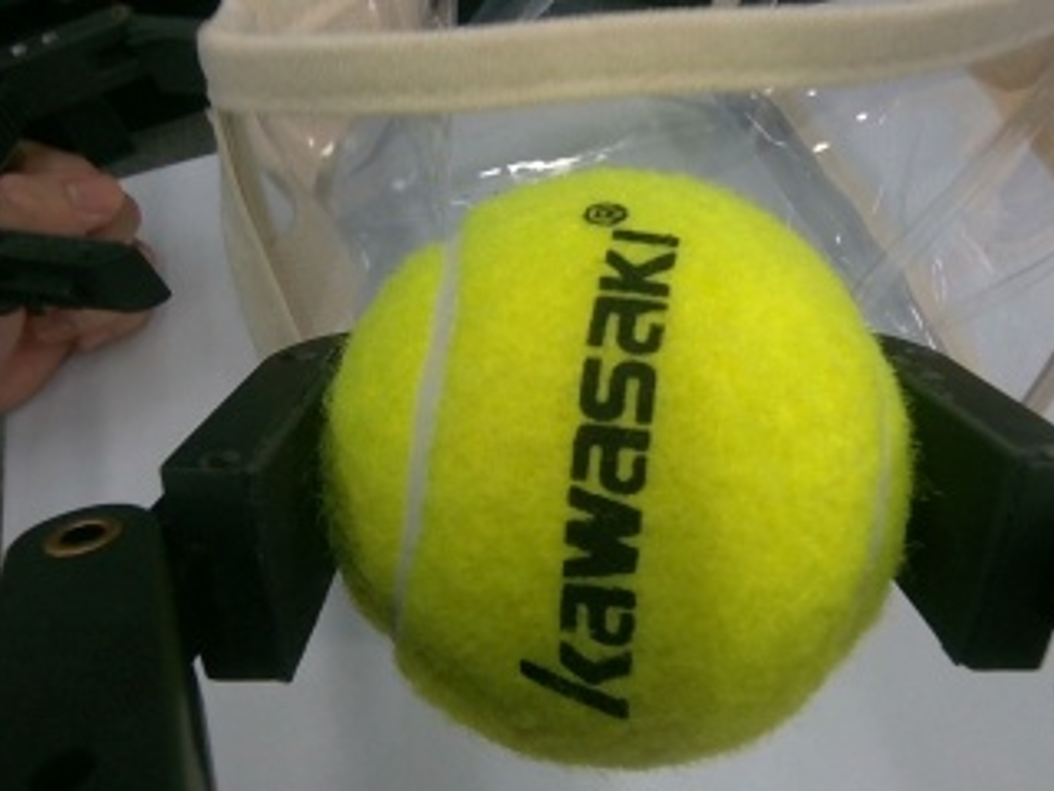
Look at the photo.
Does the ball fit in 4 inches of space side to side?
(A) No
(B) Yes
B
